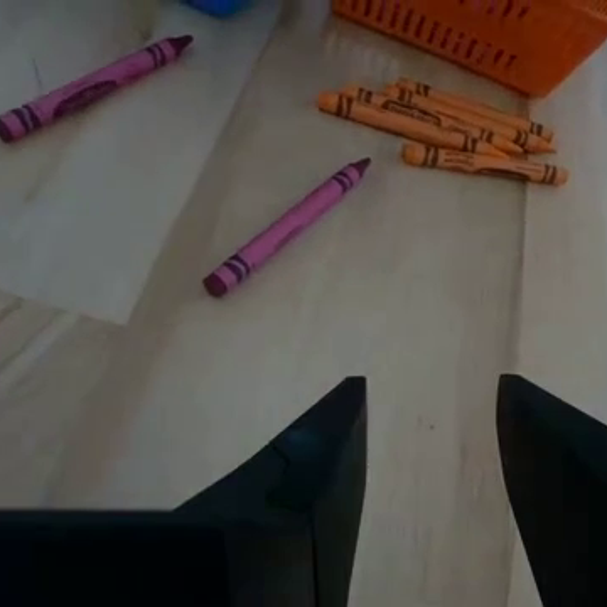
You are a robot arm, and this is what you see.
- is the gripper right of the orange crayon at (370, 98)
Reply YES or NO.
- YES
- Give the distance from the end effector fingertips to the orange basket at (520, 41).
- About 22.7 centimetres
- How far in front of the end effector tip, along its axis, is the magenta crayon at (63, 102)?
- About 12.5 centimetres
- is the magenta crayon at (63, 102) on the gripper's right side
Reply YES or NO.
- NO
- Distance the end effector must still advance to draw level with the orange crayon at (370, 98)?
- About 17.6 centimetres
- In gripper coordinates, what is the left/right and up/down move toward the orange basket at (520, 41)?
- 5.9 centimetres to the right; 8.3 centimetres up
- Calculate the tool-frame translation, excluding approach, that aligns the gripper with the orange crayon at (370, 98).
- 1.4 centimetres to the left; 5.6 centimetres up
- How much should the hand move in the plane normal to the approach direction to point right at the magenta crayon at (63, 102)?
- 13.0 centimetres to the left; 5.5 centimetres up
